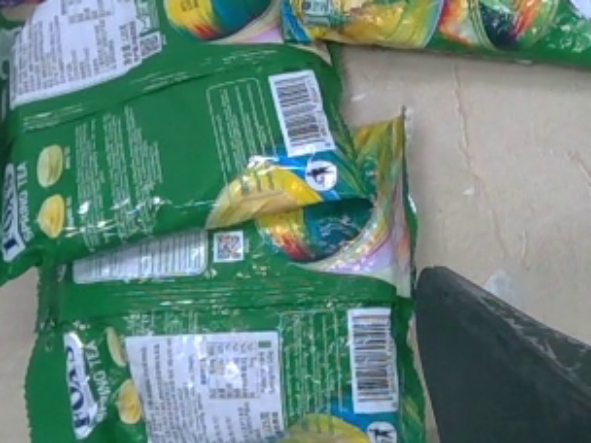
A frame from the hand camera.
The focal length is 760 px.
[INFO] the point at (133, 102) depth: 12 in.
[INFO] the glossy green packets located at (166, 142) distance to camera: 11 in.
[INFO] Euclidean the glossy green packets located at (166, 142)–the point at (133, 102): 1 in.
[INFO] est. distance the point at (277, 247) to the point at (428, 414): 3 in.
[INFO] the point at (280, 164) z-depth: 11 in.
